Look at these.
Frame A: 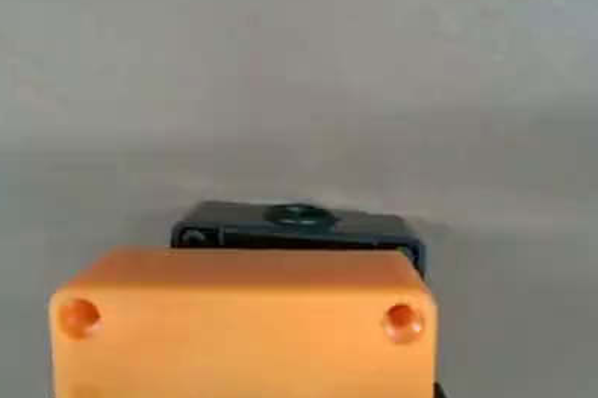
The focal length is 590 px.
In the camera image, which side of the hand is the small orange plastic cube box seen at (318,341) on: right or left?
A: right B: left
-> A: right
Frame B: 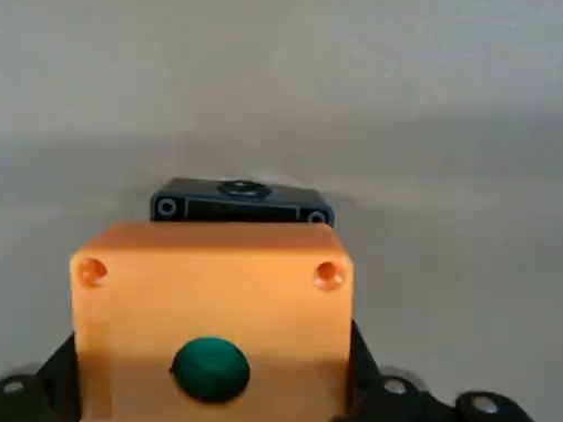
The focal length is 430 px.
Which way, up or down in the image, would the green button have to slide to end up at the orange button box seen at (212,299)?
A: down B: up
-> B: up
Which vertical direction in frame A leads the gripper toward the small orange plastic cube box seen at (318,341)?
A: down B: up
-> B: up
